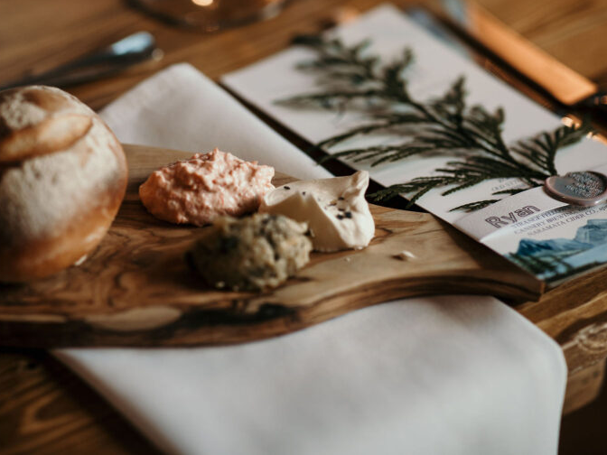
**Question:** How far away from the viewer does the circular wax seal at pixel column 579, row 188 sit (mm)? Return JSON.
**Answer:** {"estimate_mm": 527}

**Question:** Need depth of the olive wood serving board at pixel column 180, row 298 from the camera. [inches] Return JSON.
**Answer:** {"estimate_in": 18.8}

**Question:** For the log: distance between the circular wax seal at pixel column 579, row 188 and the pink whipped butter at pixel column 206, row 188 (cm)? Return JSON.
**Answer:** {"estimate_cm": 15.3}

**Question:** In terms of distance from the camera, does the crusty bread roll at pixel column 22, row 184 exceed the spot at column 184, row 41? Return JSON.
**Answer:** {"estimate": false}

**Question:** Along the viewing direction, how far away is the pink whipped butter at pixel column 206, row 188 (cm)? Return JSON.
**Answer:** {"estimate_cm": 51.0}

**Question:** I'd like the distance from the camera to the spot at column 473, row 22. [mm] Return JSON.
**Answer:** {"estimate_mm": 665}

